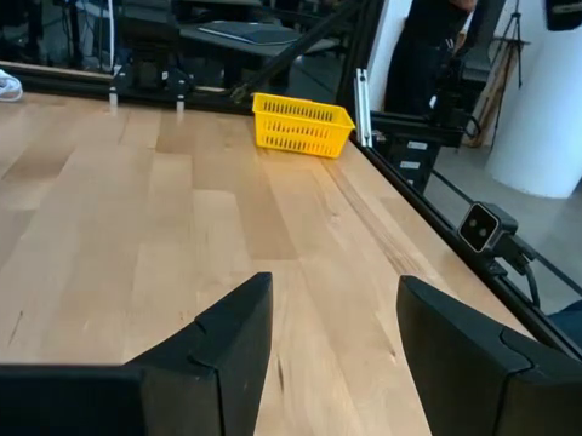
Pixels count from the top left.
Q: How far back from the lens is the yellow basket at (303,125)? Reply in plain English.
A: The depth is 58.3 centimetres.
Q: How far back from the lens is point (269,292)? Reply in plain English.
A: The depth is 9.5 centimetres.
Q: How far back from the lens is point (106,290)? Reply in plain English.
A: The depth is 28.9 centimetres.
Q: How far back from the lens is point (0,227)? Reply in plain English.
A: The depth is 32.9 centimetres.
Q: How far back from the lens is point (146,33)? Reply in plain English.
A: The depth is 62.9 centimetres.
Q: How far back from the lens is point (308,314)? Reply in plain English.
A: The depth is 30.4 centimetres.
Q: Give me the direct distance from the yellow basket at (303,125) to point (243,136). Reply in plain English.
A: Somewhere around 10.7 centimetres.
